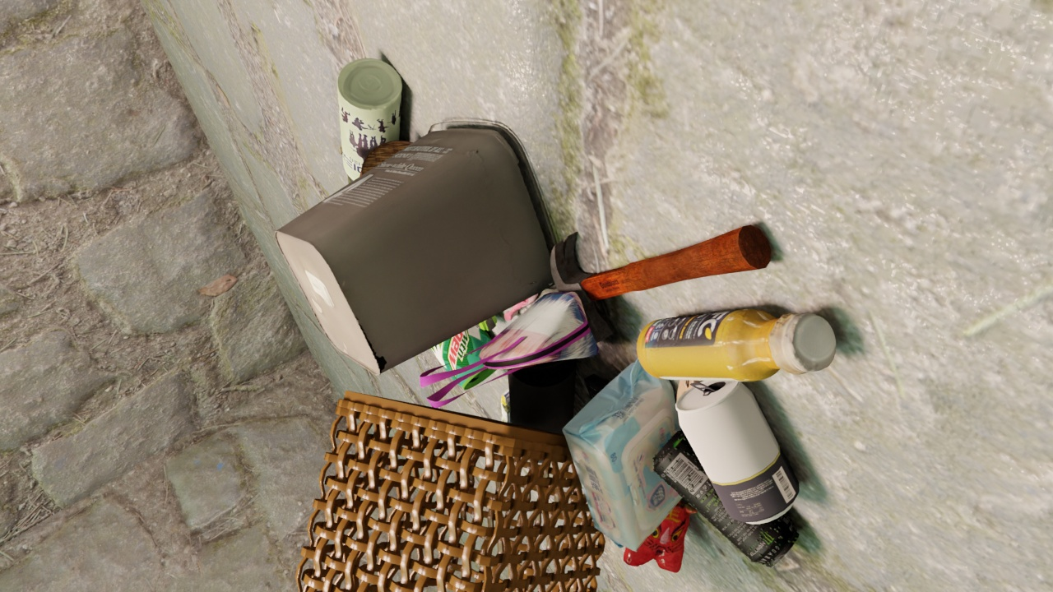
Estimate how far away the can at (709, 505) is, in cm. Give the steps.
Opposite edges: (661, 449), (786, 553)
Physical size ≈ 14.9 cm
Apparent size = √((786 - 661)² + (553 - 449)²) = 163 px
Focal length ≈ 750 px
Distance from the camera = focal length · physical size / apparent size = 750 · 14.9 / 163 = 68.6 cm
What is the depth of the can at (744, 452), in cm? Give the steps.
Opposite edges: (697, 380), (773, 520)
Physical size ≈ 13.3 cm
Apparent size = √((773 - 697)² + (520 - 380)²) = 159 px
Distance from the camera = focal length · physical size / apparent size = 750 · 13.3 / 159 = 62.7 cm
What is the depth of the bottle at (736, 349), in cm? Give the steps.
Opposite edges: (636, 344), (836, 344)
Physical size ≈ 15.2 cm
Apparent size = 836 - 636 = 200 px
Distance from the camera = focal length · physical size / apparent size = 750 · 15.2 / 200 = 57.0 cm
